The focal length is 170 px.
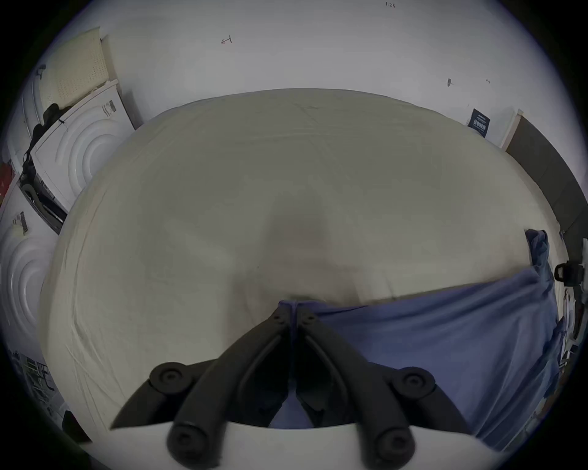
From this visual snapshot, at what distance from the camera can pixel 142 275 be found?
136mm

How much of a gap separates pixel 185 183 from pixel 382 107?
55.0 cm

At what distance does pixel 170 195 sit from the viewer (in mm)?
192

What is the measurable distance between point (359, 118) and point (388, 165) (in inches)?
7.42

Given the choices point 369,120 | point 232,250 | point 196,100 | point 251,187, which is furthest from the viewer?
point 196,100

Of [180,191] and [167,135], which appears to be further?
[167,135]

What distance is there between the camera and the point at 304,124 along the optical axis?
10.95 inches

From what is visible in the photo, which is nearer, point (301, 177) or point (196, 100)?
point (301, 177)

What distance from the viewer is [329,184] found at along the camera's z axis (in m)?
0.182

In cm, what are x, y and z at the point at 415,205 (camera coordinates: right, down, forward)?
(13.6, -3.4, 16.3)

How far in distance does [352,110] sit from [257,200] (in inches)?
14.25

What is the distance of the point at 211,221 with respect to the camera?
6.42 inches

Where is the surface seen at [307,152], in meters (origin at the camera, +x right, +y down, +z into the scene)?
(0.017, -0.113, 0.219)

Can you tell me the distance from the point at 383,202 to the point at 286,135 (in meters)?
0.189

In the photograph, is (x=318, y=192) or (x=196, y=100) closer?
(x=318, y=192)

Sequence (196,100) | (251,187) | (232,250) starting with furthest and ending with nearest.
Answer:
(196,100) > (251,187) > (232,250)

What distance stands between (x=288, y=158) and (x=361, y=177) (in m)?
0.096

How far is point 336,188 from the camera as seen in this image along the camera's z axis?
7.00 inches

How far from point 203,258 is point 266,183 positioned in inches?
4.11

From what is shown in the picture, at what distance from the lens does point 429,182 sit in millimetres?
185

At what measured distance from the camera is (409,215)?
156mm

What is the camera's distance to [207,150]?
24.7cm

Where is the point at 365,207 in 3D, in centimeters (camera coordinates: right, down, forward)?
(7.0, -2.8, 16.2)
